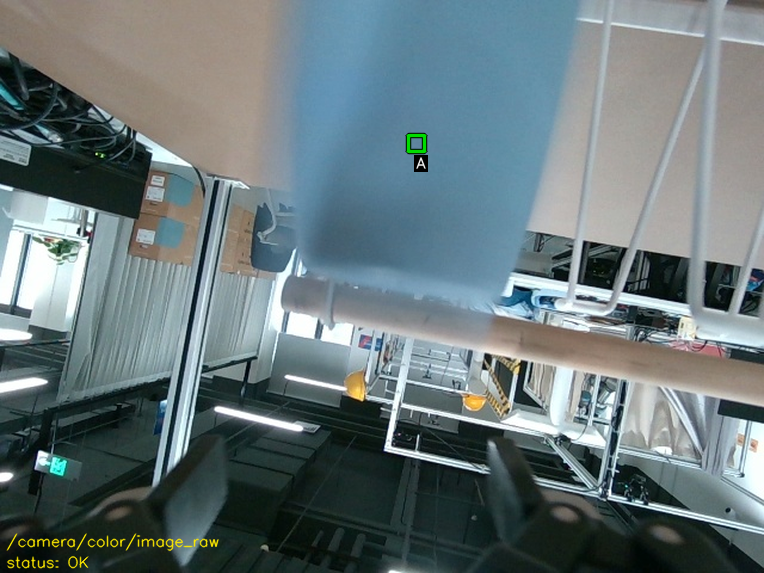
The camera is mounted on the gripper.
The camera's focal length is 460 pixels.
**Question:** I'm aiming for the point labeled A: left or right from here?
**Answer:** right

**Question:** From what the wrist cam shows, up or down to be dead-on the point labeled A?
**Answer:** up

